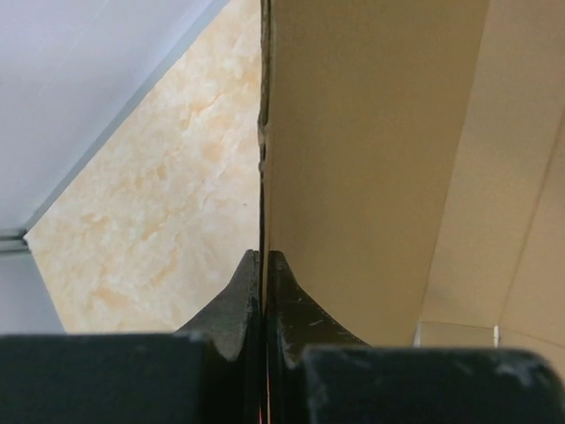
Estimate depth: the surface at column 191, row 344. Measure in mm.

~34 millimeters

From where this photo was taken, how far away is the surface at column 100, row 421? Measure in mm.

~29 millimeters

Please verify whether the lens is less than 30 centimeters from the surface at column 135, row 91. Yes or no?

no

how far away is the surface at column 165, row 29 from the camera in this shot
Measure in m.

~0.457 meters

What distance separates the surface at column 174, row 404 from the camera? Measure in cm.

~3.0 centimeters

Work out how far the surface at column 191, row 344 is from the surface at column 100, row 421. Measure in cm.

~0.8 centimeters

